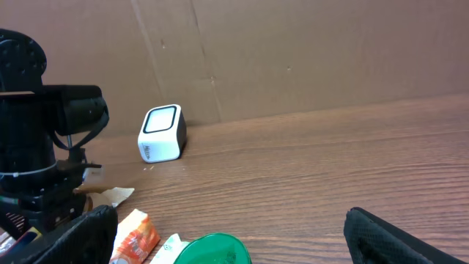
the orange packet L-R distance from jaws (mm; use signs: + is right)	-117
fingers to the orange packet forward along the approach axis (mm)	137
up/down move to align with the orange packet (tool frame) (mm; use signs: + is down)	167
